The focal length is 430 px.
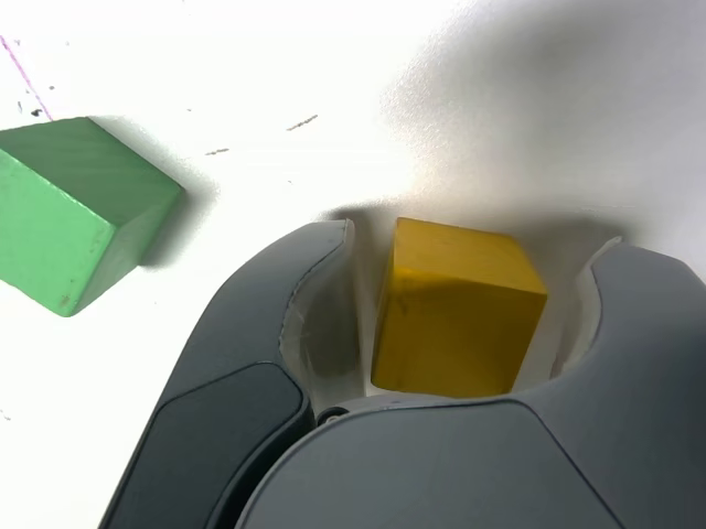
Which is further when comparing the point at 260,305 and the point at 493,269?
the point at 493,269

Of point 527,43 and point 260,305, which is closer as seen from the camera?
point 260,305

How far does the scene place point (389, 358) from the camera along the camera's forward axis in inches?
4.66

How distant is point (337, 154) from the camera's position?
140mm

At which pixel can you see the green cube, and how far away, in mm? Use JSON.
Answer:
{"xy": [67, 208], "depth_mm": 115}

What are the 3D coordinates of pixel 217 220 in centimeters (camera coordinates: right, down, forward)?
(-4.7, -1.6, 15.5)

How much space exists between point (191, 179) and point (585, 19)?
5.08 inches

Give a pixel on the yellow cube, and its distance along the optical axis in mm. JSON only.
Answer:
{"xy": [459, 320], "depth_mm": 112}

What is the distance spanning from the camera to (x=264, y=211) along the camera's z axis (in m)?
0.15

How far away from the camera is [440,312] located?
112 mm

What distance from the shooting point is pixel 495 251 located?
12.8 cm

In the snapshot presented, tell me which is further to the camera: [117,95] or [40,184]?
[117,95]

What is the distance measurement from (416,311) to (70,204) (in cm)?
9.7

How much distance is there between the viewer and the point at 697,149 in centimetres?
12.6

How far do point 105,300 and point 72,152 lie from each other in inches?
2.82

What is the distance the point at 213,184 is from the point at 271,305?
7.9 cm

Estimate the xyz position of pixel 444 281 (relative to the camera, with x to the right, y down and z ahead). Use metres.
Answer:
(0.024, 0.004, 0.109)

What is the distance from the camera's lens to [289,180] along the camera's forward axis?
0.14 meters

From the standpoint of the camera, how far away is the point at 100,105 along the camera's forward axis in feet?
0.47
